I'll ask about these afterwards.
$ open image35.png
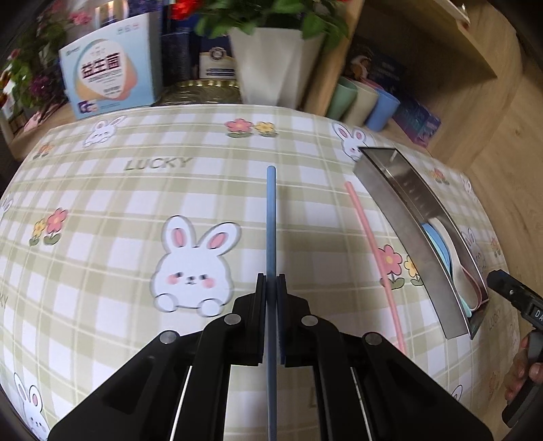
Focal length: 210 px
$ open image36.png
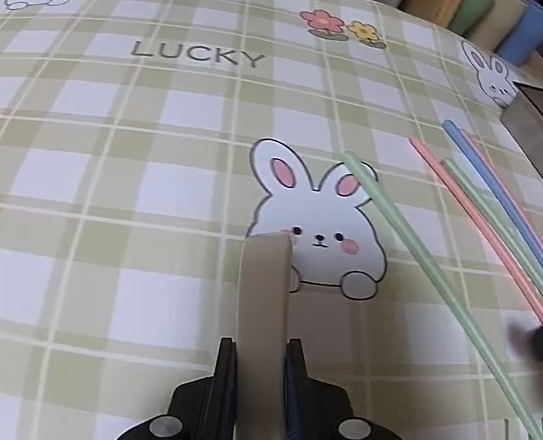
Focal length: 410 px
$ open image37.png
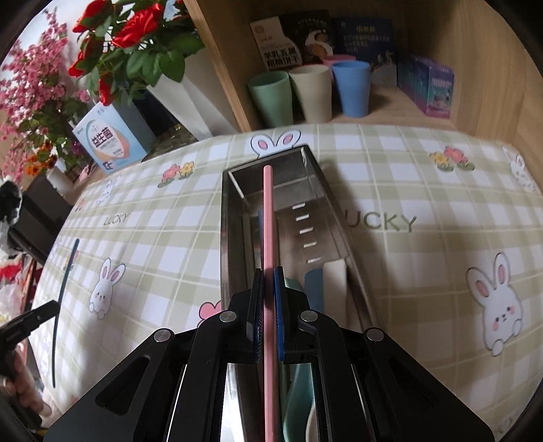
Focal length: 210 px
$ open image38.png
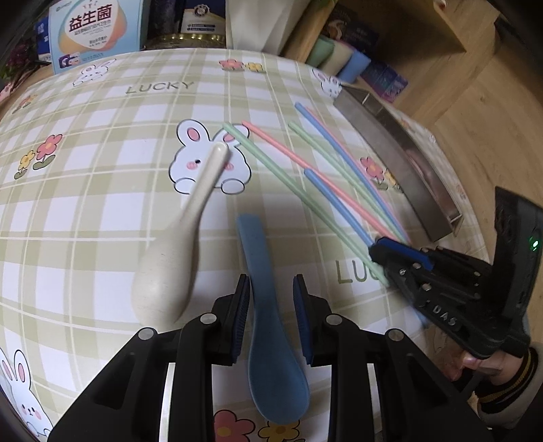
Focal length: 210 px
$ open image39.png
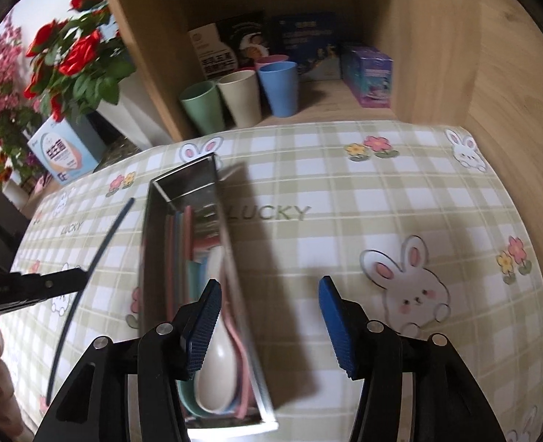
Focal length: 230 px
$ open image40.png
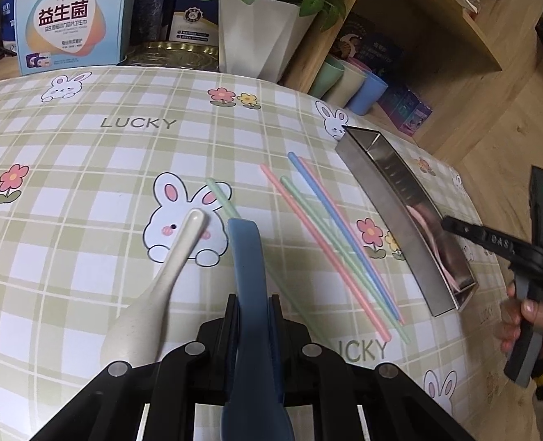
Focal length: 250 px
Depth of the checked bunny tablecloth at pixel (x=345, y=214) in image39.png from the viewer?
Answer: 23.0 centimeters
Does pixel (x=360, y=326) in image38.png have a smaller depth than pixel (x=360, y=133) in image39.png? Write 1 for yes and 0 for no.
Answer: 1
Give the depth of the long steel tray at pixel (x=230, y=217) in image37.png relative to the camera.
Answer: 18.7 centimeters
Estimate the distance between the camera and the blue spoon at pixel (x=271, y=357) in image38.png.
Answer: 10.3 centimeters
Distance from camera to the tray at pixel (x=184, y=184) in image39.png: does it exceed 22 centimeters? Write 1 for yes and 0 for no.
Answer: 1
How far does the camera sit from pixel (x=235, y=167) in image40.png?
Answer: 26.5 centimeters
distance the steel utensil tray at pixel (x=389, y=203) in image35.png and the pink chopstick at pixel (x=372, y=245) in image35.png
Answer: 6.2 centimeters
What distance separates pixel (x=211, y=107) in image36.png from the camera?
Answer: 23.8 centimeters
